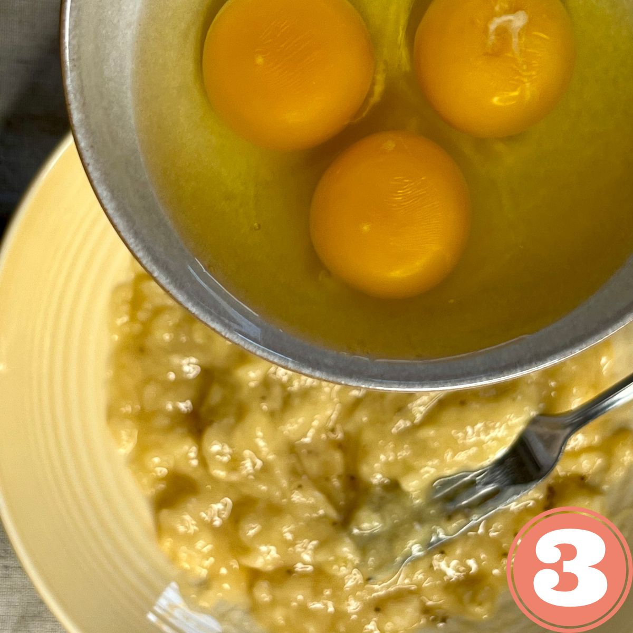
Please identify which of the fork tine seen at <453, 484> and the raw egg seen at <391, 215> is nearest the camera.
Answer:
The raw egg
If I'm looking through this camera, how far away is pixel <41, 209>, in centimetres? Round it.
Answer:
29 cm
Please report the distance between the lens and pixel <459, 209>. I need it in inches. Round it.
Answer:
10 in
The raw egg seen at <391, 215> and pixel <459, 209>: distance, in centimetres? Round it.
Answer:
2 cm
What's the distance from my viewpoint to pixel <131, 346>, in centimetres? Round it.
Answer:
30 cm
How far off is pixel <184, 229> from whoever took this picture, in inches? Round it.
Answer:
10 in
